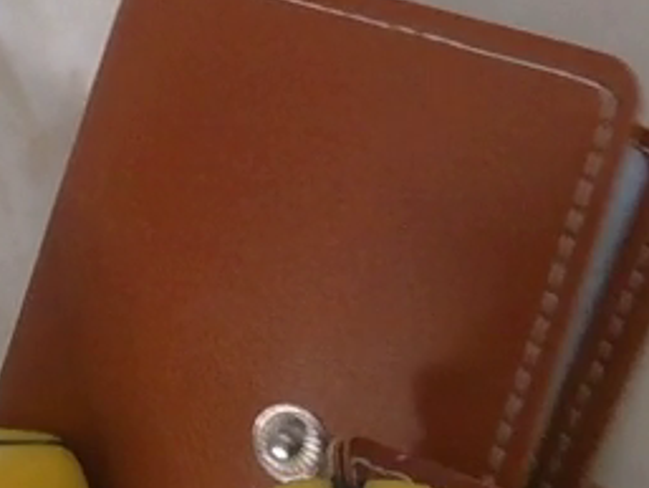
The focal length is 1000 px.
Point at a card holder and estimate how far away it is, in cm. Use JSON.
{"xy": [382, 213], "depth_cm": 11.1}
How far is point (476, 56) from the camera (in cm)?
10.8
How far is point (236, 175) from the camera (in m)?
0.12
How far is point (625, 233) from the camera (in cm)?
11.2
